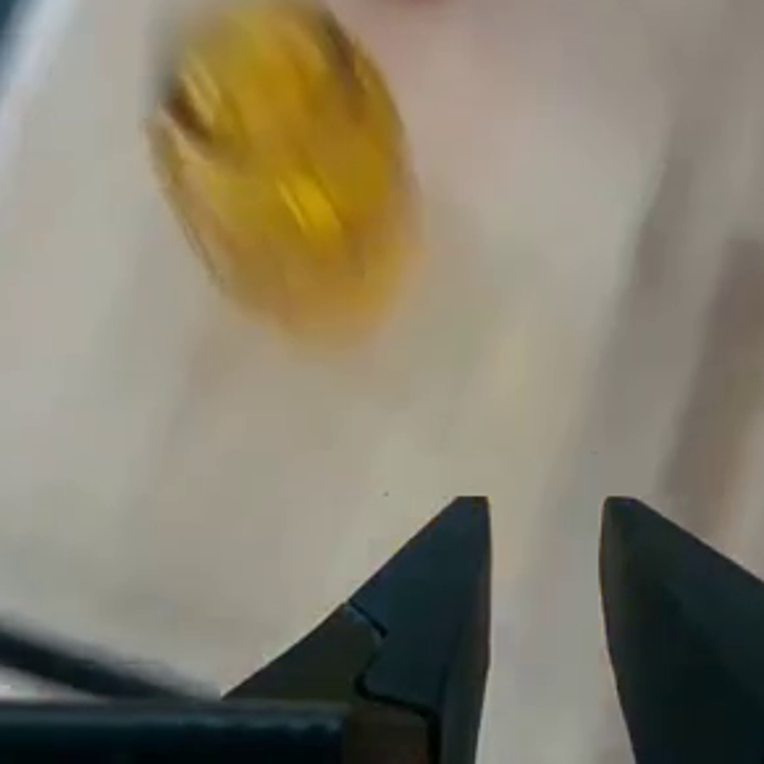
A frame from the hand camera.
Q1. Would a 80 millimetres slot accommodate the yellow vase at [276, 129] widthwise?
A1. yes

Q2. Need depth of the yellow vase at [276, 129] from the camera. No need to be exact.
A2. It's 17 centimetres away.

